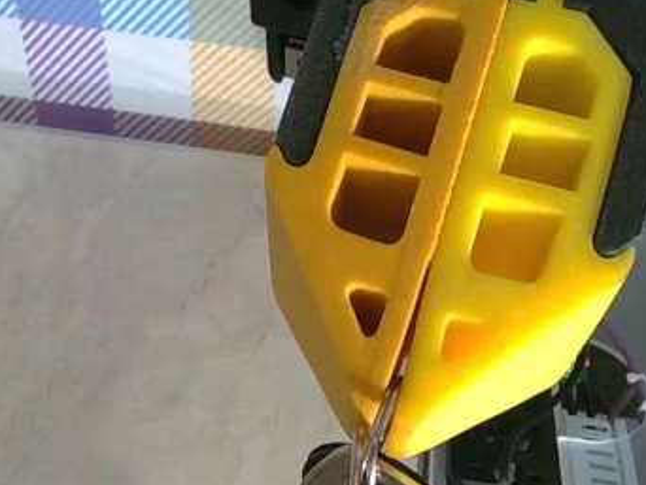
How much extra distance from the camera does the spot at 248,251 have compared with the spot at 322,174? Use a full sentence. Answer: Seen from the camera, the spot at 248,251 lies further off than the spot at 322,174 by about 516 millimetres.
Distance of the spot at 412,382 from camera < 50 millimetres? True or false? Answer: false
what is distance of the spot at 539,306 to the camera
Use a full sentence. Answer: The photo places the spot at 539,306 at a depth of 92 millimetres.
